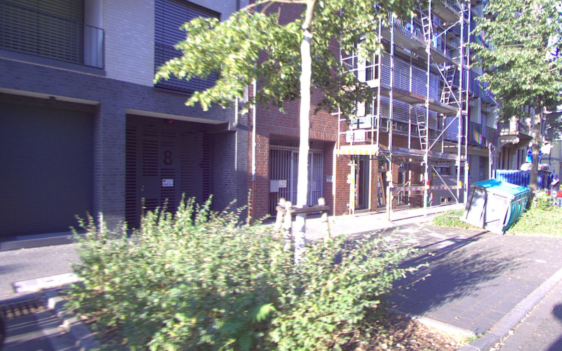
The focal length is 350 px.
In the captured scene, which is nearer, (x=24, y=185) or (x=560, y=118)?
(x=24, y=185)

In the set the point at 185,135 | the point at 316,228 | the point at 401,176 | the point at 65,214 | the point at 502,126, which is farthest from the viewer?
the point at 502,126

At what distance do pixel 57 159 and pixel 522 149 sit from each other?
32.8 m

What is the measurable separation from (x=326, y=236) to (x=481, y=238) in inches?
154

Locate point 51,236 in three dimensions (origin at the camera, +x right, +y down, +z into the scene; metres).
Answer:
(-4.48, 1.16, 7.09)

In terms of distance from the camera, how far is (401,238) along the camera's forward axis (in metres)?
8.28

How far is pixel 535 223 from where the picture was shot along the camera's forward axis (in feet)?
32.0

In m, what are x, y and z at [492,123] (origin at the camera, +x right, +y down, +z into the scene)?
(14.32, -3.42, 23.39)

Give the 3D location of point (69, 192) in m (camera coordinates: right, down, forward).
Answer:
(-4.59, 0.35, 7.89)

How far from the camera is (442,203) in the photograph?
60.0ft

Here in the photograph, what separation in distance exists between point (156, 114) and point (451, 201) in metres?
16.6

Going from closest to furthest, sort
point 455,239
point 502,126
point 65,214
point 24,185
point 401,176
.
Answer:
point 24,185, point 65,214, point 455,239, point 401,176, point 502,126

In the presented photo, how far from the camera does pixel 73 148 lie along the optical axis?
7940mm

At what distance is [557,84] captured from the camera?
9700 mm

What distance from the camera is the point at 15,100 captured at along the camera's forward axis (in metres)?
7.21

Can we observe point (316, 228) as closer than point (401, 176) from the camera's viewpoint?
Yes

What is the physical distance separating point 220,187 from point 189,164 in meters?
1.11

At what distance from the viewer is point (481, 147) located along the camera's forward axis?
21.4 m

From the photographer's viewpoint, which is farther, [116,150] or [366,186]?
[366,186]

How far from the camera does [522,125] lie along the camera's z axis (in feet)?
79.7

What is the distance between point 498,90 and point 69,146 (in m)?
14.4

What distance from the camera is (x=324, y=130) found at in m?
12.4

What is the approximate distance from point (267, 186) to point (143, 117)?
153 inches
